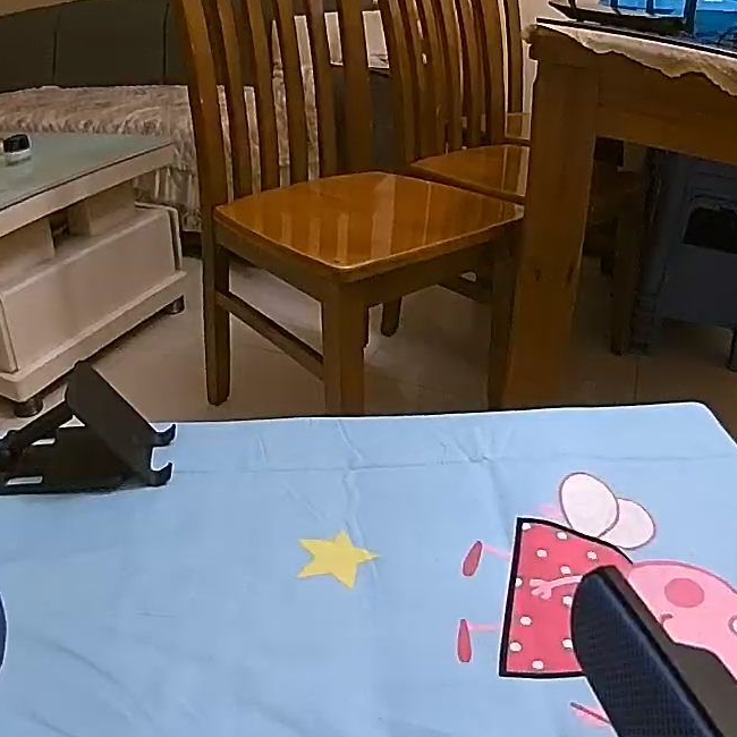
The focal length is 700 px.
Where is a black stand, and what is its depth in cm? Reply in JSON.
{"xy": [93, 445], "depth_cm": 52.1}
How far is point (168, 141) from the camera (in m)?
1.569
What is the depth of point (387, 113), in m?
1.483
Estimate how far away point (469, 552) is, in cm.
42.7
